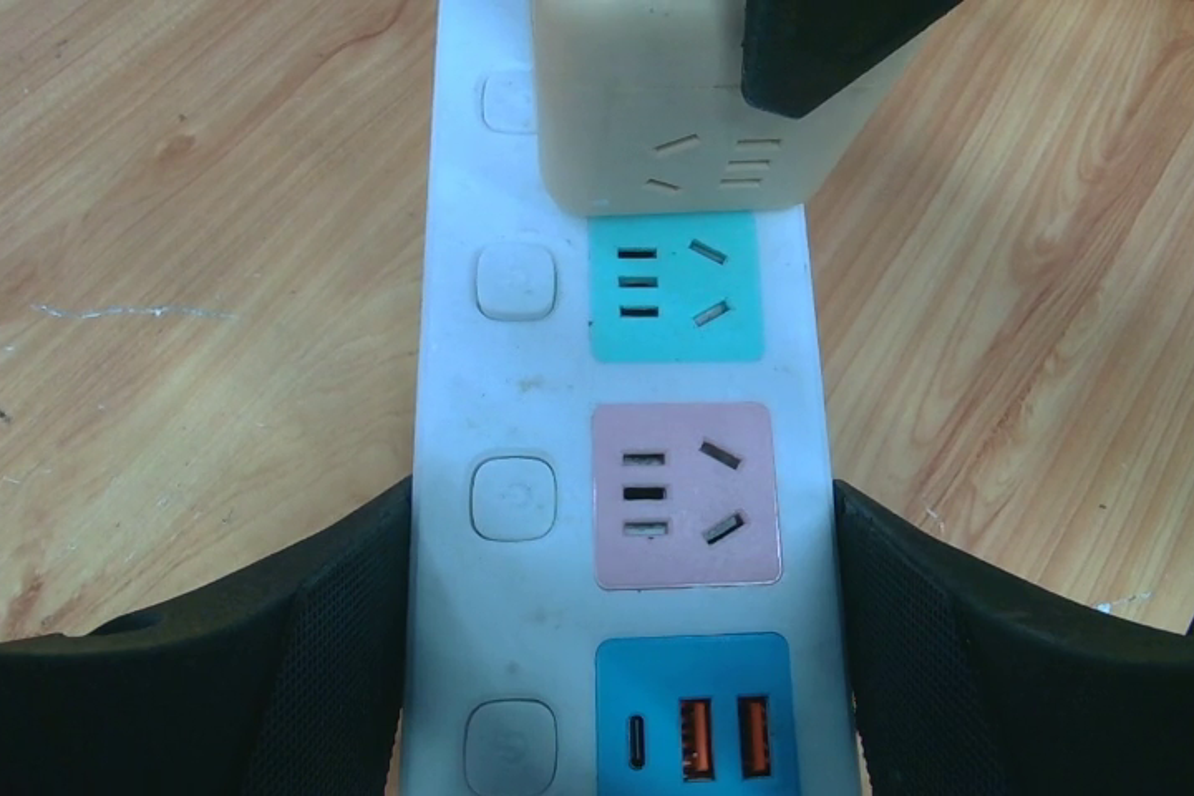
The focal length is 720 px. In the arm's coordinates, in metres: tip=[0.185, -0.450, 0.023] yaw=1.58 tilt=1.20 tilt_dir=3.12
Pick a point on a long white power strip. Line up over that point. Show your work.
Long white power strip: pixel (503, 382)
Spot straight below the gripper: (634, 494)
Error right in the image ≈ -0.027 m
Error up in the image ≈ 0.015 m
Image right, in the arm's axes = (cos(yaw), sin(yaw)) = (cos(1.58), sin(1.58)) = (-0.009, 1.000)
Image up, in the arm's axes = (-sin(yaw), cos(yaw)) = (-1.000, -0.009)
Move = error right × image right + error up × image up = -0.027 × (-0.009, 1.000) + 0.015 × (-1.000, -0.009) = (-0.015, -0.027) m
Target = tip + move = (0.185, -0.450) + (-0.015, -0.027) = (0.170, -0.477) m
Distance to move = √((-0.015)² + (-0.027)²) = 0.031 m
Already lined up (within 0.02 m)? 0.031 ≥ 0.02, so no
